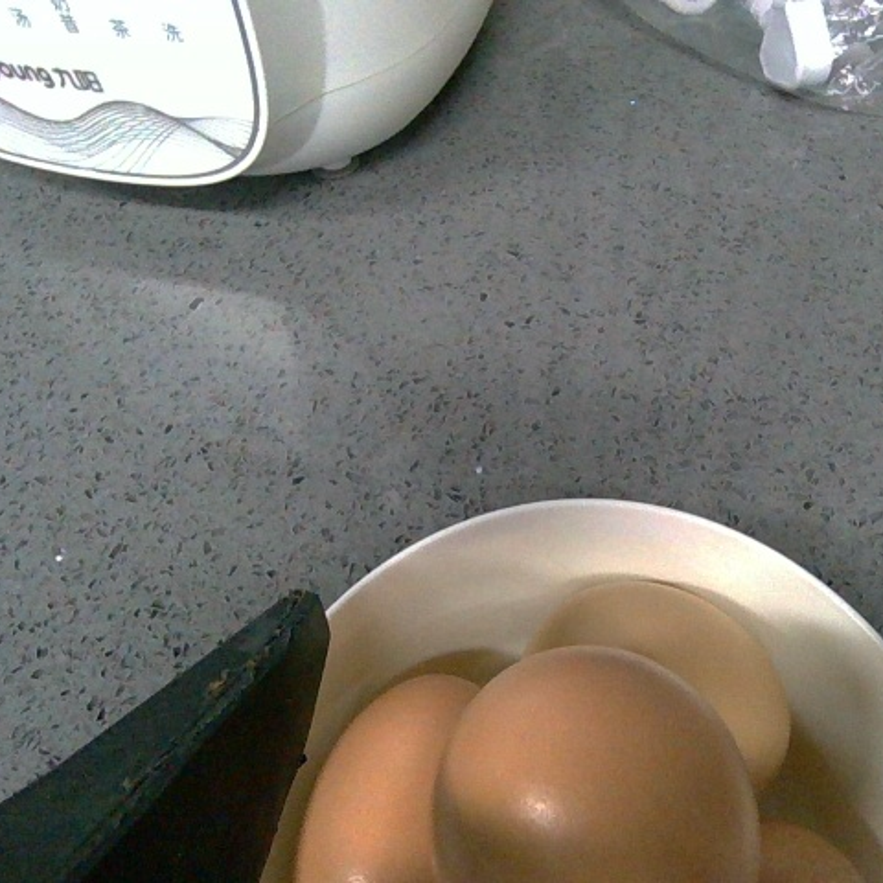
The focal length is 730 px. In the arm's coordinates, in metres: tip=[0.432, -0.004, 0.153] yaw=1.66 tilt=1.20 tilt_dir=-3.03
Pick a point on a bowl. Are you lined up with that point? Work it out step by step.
Bowl: pixel (871, 777)
Where the gripper would land if lowered vertically: (601, 766)
Error right in the image ≈ 0.045 m
Error up in the image ≈ -0.011 m
Image right, in the arm's axes = (cos(yaw), sin(yaw)) = (cos(1.66), sin(1.66)) = (-0.089, 0.996)
Image up, in the arm's axes = (-sin(yaw), cos(yaw)) = (-0.996, -0.089)
Move = error right * image right + error up * image up = 0.045 * (-0.089, 0.996) + (-0.011) * (-0.996, -0.089) = (0.007, 0.046) m
New position = tip + move = (0.432, -0.004) + (0.007, 0.046) = (0.439, 0.042) m
Distance to move = sqrt(0.007^2 + 0.046^2) = 0.047 m
Lined up (within 0.02 m)? 0.047 >= 0.02, so no
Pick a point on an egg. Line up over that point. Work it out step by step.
Egg: pixel (589, 771)
Where the gripper would land if lowered vertically: (601, 766)
Error right in the image ≈ -0.003 m
Error up in the image ≈ -0.023 m
Image right, in the arm's axes = (cos(yaw), sin(yaw)) = (cos(1.66), sin(1.66)) = (-0.089, 0.996)
Image up, in the arm's axes = (-sin(yaw), cos(yaw)) = (-0.996, -0.089)
Move = error right * image right + error up * image up = -0.003 * (-0.089, 0.996) + (-0.023) * (-0.996, -0.089) = (0.023, -0.001) m
New position = tip + move = (0.432, -0.004) + (0.023, -0.001) = (0.455, -0.005) m
Distance to move = sqrt(0.023^2 + (-0.001)^2) = 0.023 m
Lined up before the move (within 0.02 m)? 0.023 >= 0.02, so no
